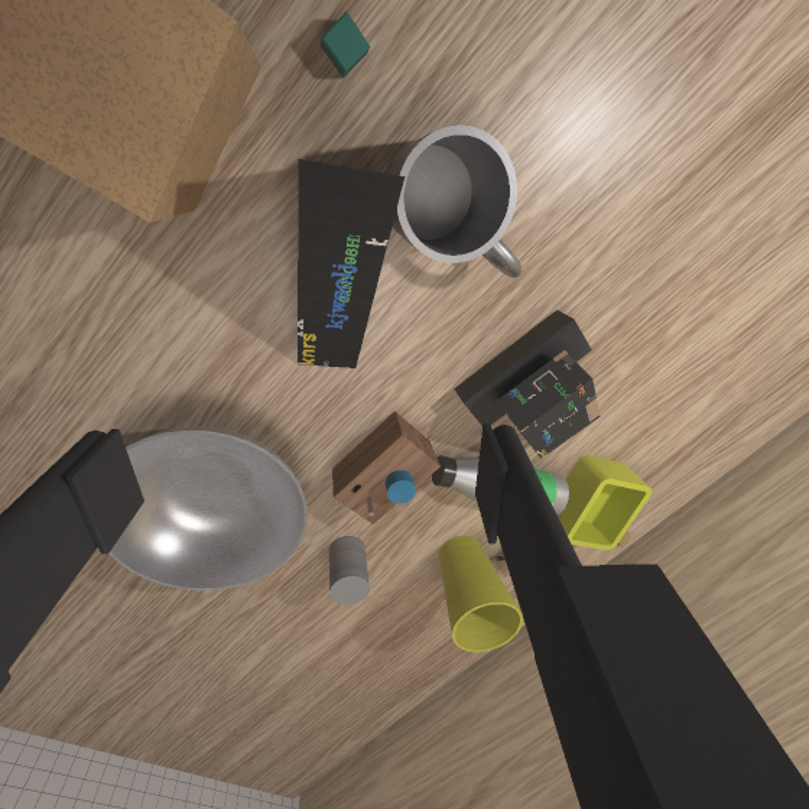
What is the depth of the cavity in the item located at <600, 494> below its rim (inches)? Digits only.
1.5
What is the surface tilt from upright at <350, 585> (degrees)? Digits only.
89
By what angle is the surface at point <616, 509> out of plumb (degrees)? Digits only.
0
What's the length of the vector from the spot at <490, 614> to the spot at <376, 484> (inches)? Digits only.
8.2
